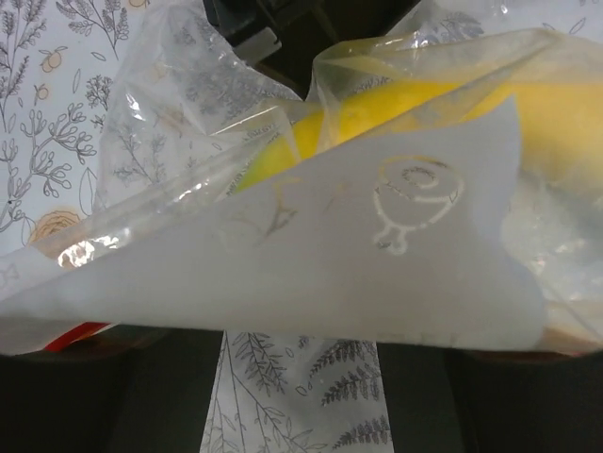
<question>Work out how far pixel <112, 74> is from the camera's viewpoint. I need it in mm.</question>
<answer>It's about 200 mm away.</answer>
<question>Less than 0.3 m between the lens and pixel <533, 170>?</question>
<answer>yes</answer>
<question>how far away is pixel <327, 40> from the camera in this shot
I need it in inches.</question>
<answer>4.5 in.</answer>
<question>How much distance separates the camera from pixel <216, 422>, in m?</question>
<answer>I'd say 0.167 m.</answer>
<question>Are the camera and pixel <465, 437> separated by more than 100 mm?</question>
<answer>no</answer>
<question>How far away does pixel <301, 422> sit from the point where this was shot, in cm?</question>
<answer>15.8 cm from the camera.</answer>
